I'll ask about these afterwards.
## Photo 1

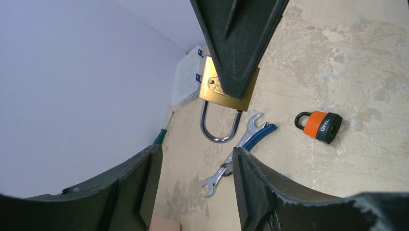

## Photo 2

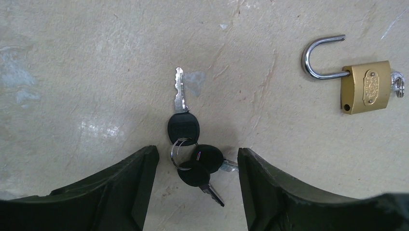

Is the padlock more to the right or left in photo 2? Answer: right
